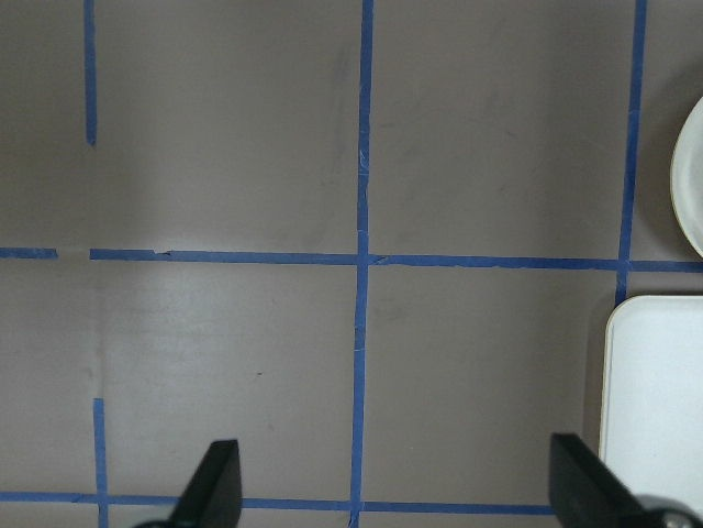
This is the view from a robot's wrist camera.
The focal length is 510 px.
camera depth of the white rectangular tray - 18.8 in
